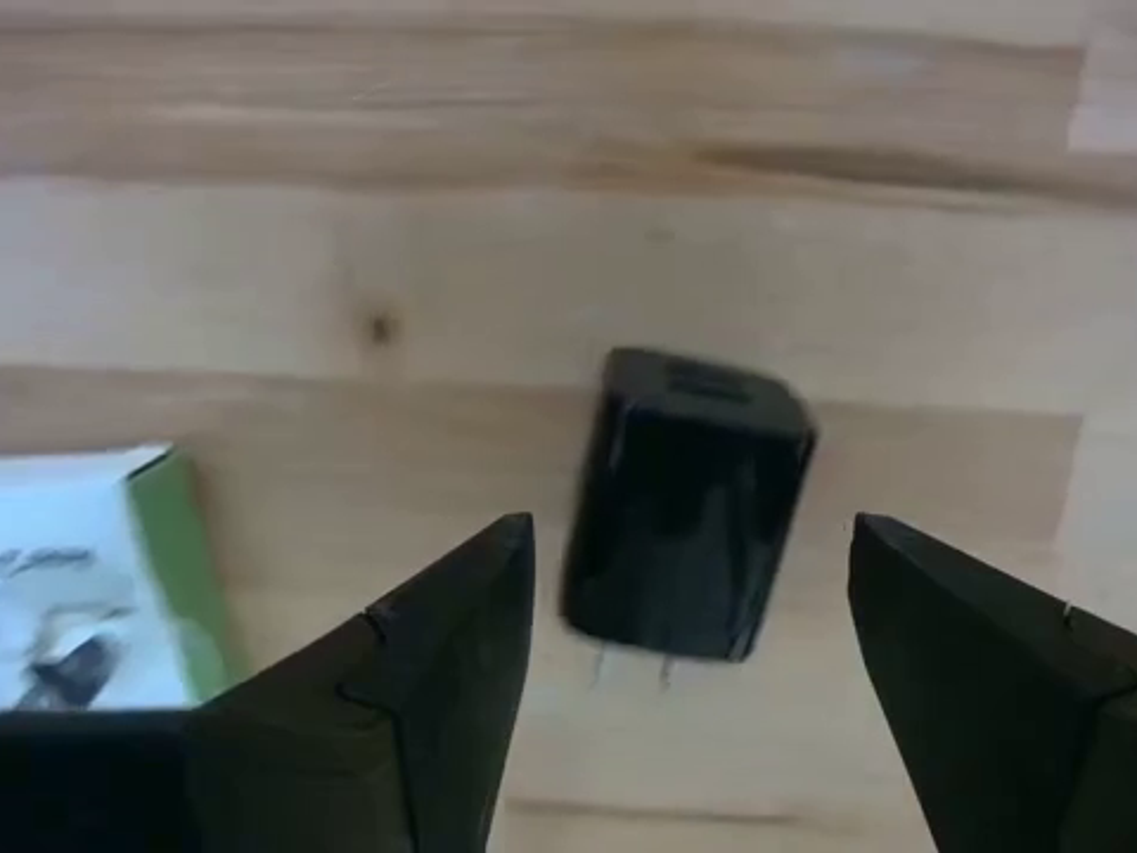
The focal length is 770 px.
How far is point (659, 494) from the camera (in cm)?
11.8
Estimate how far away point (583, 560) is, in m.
0.121
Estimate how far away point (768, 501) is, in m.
0.118
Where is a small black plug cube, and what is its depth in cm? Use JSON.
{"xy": [688, 534], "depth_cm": 12.0}
